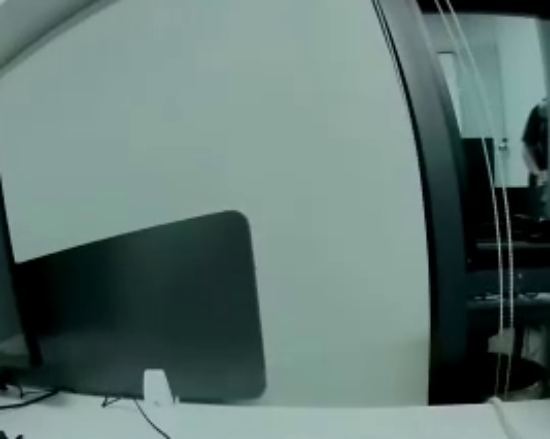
How far does point (106, 359) lie from the point of view of this shot? Tell me briefly.
Answer:
0.393 metres or so.
Which object has the greater depth, point (99, 355) or point (373, 225)? Tell me briefly.
Answer:
Point (373, 225) sits farther back.
So how far is point (406, 293) from point (48, 48)? Tell me briefly.
Answer:
It comes to 1.107 metres.
How far is point (48, 48) from where the picture was taken? Tell me briefly.
Answer:
Somewhere near 0.777 metres.
What is the depth value of point (406, 293)? Tell me briefly.
Answer:
I'd estimate 0.540 metres.
Which of these two is further from the camera: point (93, 336), point (275, 312)? Tell me briefly.
Answer:
Point (275, 312) is further away.
